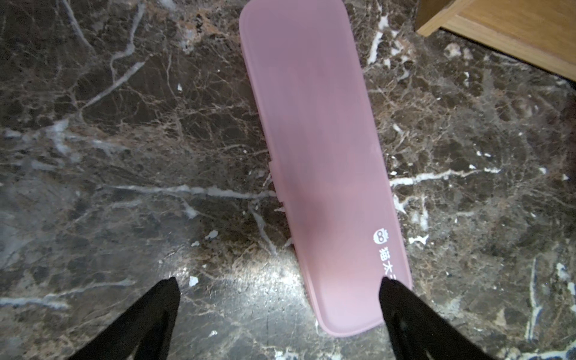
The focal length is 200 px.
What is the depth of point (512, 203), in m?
0.18
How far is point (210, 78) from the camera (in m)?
0.14
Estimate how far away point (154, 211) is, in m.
0.13
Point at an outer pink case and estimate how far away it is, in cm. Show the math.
Pixel: (298, 48)
Opposite edges: (272, 174), (380, 148)
Span in the image = √((380 - 272)² + (174 - 148)²) = 111 px
Actual span ≈ 7.7 cm
Distance = focal length · actual span / span in the image = 200 · 7.7 / 111 = 13.9 cm
